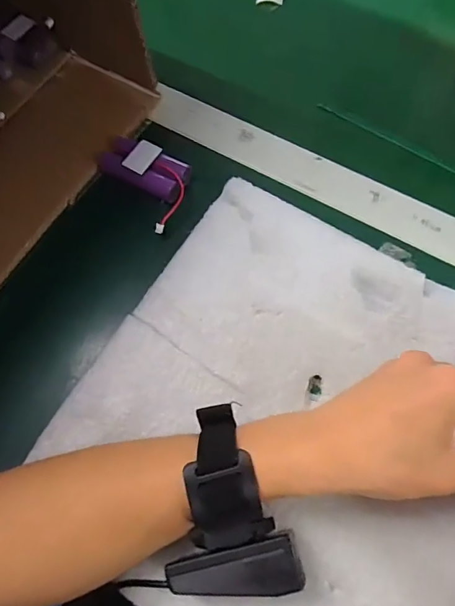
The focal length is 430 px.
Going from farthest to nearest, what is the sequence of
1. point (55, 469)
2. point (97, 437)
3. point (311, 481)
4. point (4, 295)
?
point (4, 295)
point (97, 437)
point (55, 469)
point (311, 481)

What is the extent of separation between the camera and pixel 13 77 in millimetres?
392

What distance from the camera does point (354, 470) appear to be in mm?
212

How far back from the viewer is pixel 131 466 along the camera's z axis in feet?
0.773

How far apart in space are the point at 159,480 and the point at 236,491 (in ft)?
0.134

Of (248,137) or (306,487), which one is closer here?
(306,487)

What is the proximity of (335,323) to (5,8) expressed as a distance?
1.336ft

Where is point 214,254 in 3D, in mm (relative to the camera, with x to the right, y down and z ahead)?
(-10, -37, 326)

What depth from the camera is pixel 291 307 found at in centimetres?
31.2

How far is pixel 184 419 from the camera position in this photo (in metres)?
0.285

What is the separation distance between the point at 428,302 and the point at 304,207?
0.388 ft

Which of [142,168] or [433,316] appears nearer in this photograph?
[433,316]

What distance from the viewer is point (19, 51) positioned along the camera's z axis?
388mm

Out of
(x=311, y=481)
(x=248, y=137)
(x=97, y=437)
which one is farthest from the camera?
(x=248, y=137)

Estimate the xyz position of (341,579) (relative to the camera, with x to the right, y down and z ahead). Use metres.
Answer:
(0.066, 0.162, 0.250)

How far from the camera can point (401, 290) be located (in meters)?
0.315

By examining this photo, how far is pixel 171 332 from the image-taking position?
30.5 cm

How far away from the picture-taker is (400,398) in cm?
22.2

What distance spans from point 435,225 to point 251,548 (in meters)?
0.273

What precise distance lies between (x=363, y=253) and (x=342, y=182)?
2.94 inches

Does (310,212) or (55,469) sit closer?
(55,469)

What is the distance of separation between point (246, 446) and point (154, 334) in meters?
0.114

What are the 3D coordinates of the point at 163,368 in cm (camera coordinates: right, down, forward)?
(-4.4, 4.5, 29.5)
